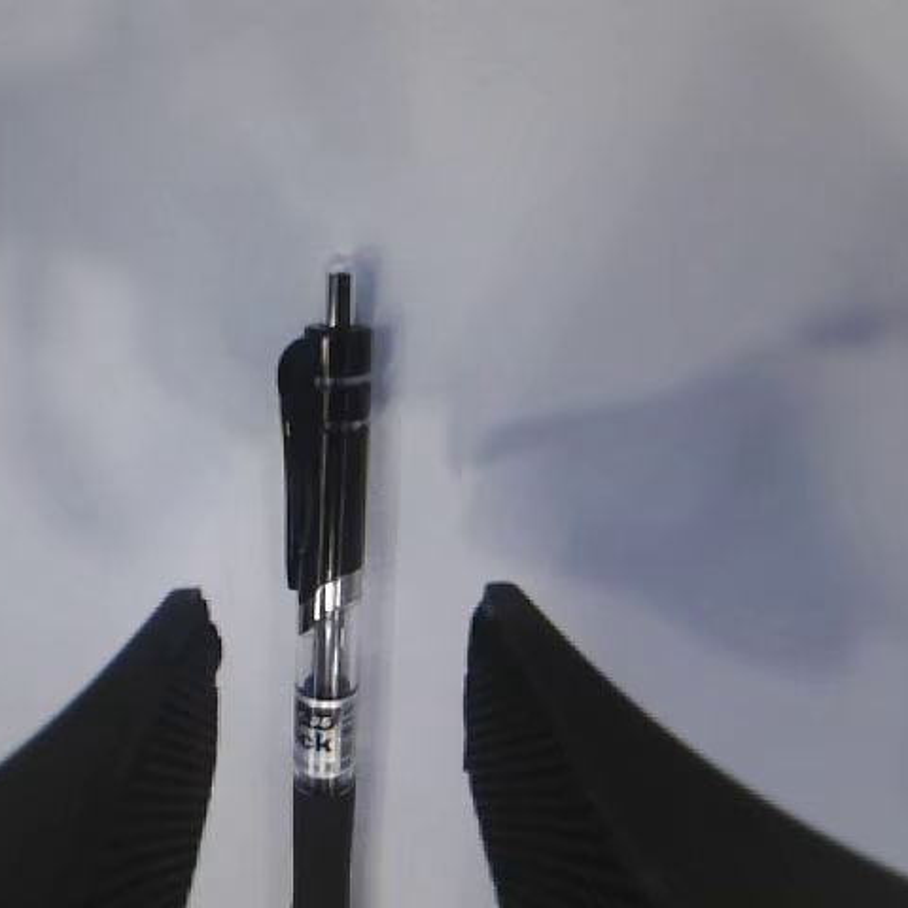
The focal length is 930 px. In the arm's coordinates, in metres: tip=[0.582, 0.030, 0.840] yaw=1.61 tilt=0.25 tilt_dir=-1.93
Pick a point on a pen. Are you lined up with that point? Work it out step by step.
Pen: pixel (326, 364)
Going straight down, the gripper lands at: (390, 478)
Offset right in the picture ~ -0.010 m
Offset up in the picture ~ 0.022 m
Picture right, in the arm's axes = (cos(yaw), sin(yaw)) = (cos(1.61), sin(1.61)) = (-0.039, 0.999)
Picture up, in the arm's axes = (-sin(yaw), cos(yaw)) = (-0.999, -0.039)
Move = offset right * picture right + offset up * picture up = -0.010 * (-0.039, 0.999) + 0.022 * (-0.999, -0.039) = (-0.022, -0.011) m
Target = tip + move = (0.582, 0.030) + (-0.022, -0.011) = (0.560, 0.019) m
Distance to move = sqrt((-0.022)**2 + (-0.011)**2) = 0.025 m
Lined up (within 0.02 m)? 0.025 >= 0.02, so no
